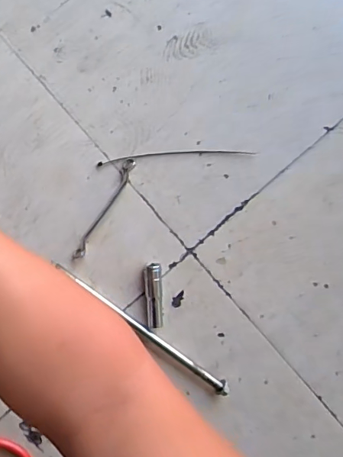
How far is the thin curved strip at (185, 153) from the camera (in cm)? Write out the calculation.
Opposite edges: (95, 165), (256, 153)
True span ≈ 19.9 cm
Span in pixels = √((256 − 95)² + (165 − 153)²) = 161 px
Focal length ≈ 450 px
Distance from the camera = focal length × true span ÷ span in pixels = 450 × 19.9 ÷ 161 = 55.6 cm
